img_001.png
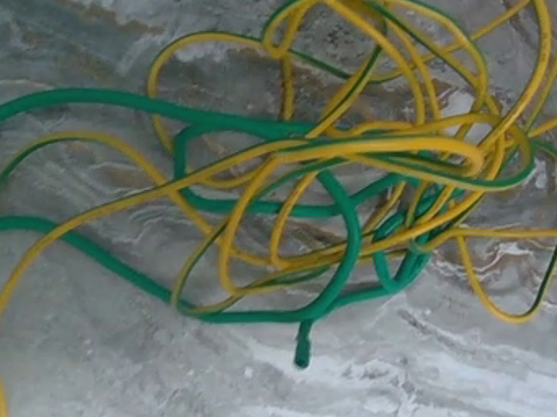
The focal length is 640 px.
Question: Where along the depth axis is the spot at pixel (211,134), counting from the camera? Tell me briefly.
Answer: 160 mm or so.

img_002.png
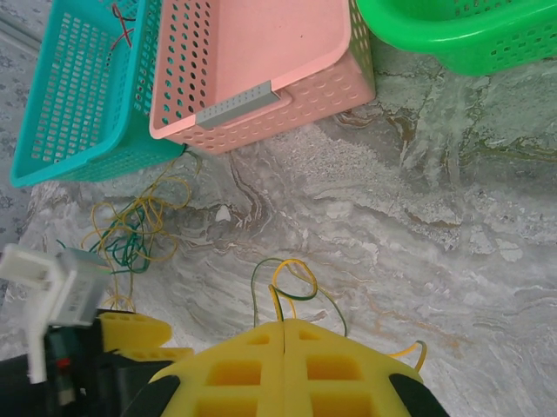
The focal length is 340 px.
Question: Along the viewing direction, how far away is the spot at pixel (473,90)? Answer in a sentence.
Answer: It's roughly 252 mm from the lens.

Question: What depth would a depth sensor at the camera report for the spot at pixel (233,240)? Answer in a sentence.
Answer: It's roughly 347 mm from the lens.

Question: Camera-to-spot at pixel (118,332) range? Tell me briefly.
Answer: About 272 mm from the camera.

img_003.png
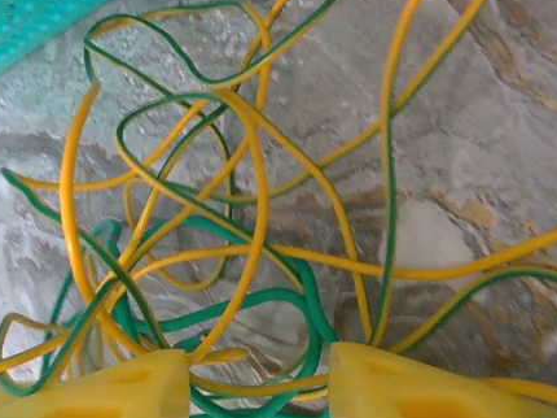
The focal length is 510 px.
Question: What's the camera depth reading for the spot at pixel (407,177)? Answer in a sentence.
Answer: The spot at pixel (407,177) sits about 98 mm away.

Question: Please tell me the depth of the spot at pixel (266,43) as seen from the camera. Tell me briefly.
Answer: Close to 121 mm.

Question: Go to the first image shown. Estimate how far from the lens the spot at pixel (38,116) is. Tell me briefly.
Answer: About 147 mm.

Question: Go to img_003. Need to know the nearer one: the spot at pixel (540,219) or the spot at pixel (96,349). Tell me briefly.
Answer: The spot at pixel (540,219), it seems.

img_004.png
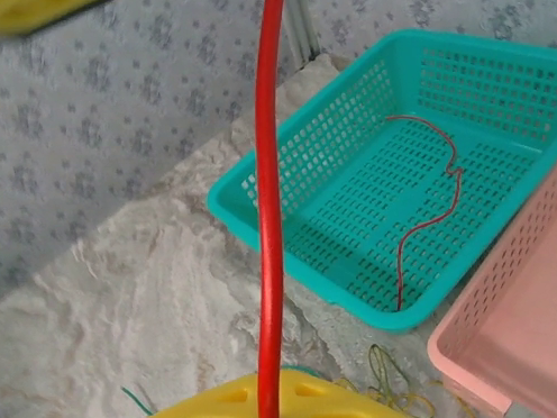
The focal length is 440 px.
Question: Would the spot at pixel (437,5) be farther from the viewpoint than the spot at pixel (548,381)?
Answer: Yes.

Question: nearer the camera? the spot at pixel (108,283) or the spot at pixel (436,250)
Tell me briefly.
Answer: The spot at pixel (436,250), I think.

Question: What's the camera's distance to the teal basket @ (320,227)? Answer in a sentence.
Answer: The depth is 526 mm.

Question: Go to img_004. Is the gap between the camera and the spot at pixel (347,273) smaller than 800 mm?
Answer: Yes.

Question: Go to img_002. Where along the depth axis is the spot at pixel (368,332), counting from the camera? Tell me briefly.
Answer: Somewhere near 252 mm.

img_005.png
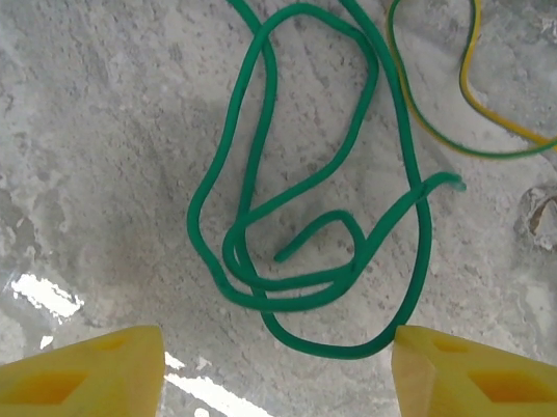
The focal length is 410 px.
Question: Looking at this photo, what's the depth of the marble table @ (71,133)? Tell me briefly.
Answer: About 99 mm.

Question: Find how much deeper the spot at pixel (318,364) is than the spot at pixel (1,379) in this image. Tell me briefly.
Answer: Something like 55 mm.

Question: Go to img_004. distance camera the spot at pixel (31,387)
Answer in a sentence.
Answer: The depth is 497 mm.

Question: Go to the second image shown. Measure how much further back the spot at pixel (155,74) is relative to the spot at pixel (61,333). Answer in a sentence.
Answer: My estimate is 134 mm.

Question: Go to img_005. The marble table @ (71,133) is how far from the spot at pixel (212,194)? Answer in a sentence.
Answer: That's roughly 38 mm.

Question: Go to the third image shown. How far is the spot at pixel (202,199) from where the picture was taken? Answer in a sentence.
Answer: I'd say 138 mm.

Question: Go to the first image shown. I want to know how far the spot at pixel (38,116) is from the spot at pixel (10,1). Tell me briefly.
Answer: Just about 27 mm.

